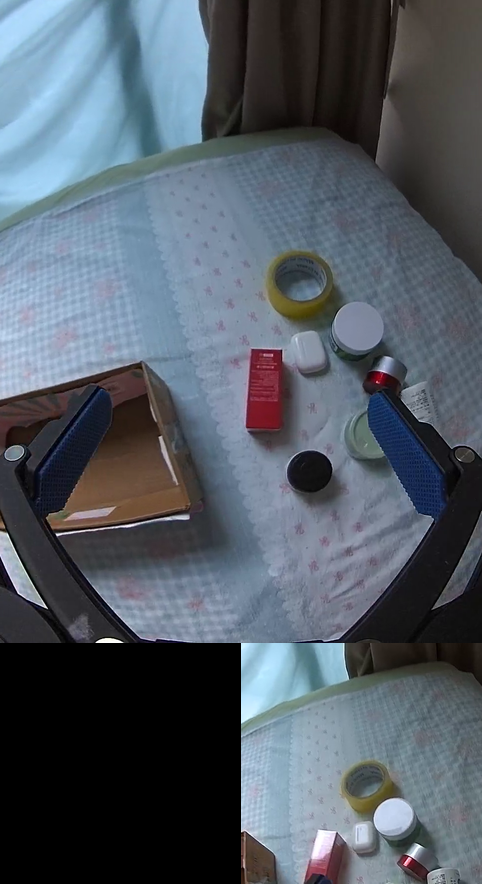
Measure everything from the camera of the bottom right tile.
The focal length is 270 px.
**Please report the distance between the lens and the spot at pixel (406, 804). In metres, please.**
0.425 metres

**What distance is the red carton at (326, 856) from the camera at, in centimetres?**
42.8 centimetres

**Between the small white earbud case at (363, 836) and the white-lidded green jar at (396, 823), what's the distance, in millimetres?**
76 millimetres

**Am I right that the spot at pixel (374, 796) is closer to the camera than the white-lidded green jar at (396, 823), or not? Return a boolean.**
false

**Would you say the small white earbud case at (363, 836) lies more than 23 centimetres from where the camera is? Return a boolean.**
true

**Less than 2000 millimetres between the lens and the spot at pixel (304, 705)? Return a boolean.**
true

